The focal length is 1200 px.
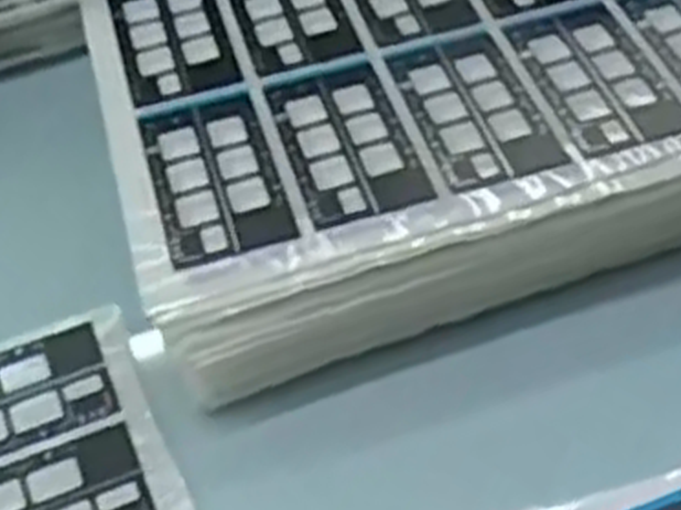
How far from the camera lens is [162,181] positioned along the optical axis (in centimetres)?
45.4

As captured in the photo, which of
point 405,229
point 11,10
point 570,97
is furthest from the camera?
point 11,10

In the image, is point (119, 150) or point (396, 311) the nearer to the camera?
point (396, 311)

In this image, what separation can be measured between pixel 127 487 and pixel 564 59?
23.5 centimetres

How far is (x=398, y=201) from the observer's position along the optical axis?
430 mm

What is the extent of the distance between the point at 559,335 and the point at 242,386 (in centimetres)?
11.8

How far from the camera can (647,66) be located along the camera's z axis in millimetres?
471

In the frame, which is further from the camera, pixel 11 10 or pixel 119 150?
pixel 11 10

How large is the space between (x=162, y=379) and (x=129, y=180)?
7.8 centimetres

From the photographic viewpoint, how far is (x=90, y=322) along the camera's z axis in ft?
1.51

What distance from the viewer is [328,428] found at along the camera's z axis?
42.6 cm

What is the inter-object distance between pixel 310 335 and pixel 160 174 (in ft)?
0.30

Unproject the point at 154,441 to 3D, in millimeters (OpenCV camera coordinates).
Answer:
(-64, 64, 415)

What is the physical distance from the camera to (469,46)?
1.606ft

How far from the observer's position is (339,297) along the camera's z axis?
1.348 ft

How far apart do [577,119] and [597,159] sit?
0.02 meters

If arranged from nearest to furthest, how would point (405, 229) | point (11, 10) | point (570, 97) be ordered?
point (405, 229) < point (570, 97) < point (11, 10)

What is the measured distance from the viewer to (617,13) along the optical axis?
0.50 metres

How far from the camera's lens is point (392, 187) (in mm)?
434

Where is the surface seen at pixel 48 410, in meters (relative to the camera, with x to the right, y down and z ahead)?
(-0.103, 0.055, 0.429)

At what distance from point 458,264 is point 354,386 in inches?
2.28

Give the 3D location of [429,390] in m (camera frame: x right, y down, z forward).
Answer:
(0.032, 0.049, 0.436)
